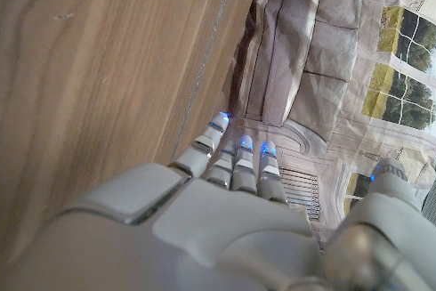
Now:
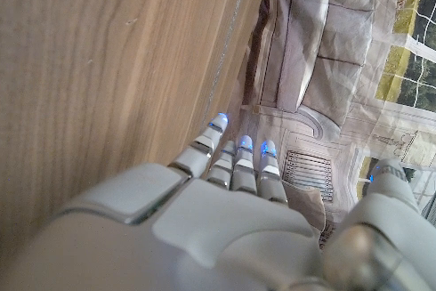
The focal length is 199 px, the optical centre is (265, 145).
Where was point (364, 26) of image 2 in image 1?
[349, 43]
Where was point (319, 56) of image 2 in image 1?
[306, 71]
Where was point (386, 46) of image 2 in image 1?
[371, 63]
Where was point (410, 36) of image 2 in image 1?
[394, 54]
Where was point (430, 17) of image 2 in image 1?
[412, 37]
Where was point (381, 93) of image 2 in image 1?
[367, 109]
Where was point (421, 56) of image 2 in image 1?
[404, 74]
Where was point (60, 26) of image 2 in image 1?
out of view
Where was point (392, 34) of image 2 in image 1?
[377, 52]
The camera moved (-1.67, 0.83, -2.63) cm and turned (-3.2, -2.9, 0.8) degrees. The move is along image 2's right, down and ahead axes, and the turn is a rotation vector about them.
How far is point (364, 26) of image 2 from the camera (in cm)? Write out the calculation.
Same point in image 1: (349, 43)
Lens distortion: small, but non-square pixels can throw off triangulation
Depth ≈ 62.9 cm
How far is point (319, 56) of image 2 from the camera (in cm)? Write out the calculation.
Same point in image 1: (306, 71)
Lens distortion: small, but non-square pixels can throw off triangulation
Depth ≈ 65.1 cm
